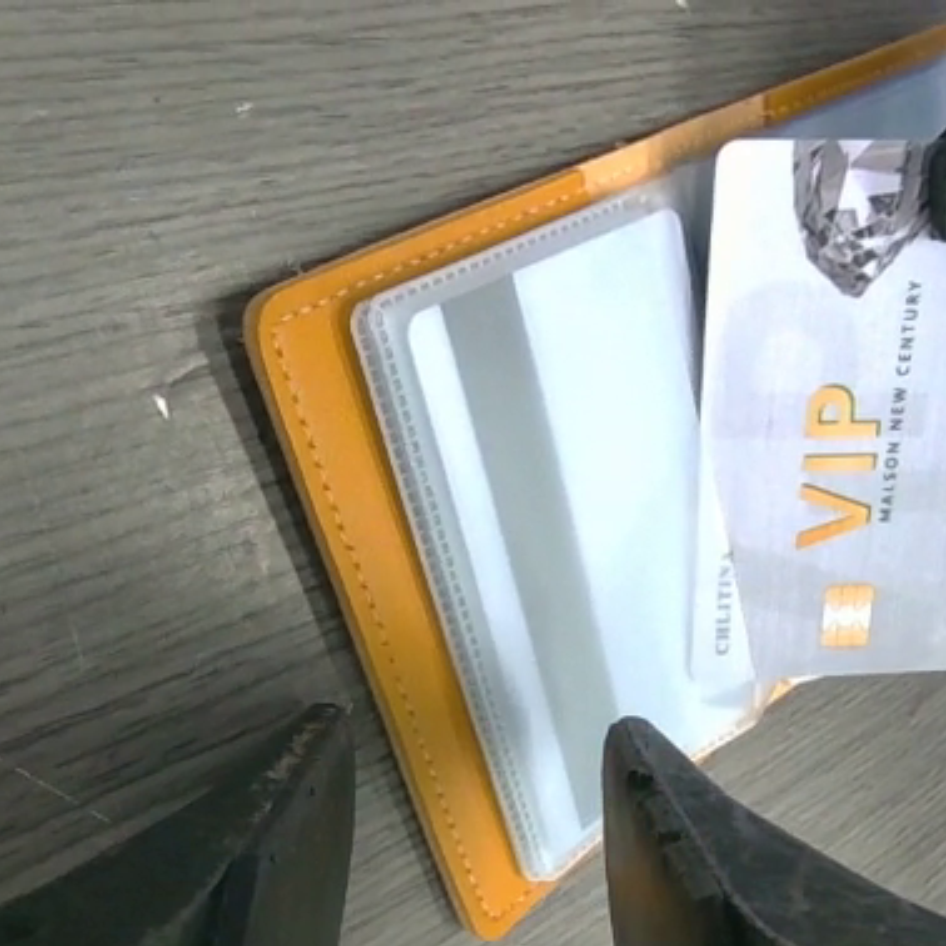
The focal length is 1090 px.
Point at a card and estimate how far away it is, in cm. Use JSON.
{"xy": [877, 326], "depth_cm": 16.7}
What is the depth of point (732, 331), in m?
0.165
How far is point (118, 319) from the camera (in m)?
0.125
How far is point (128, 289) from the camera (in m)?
0.125
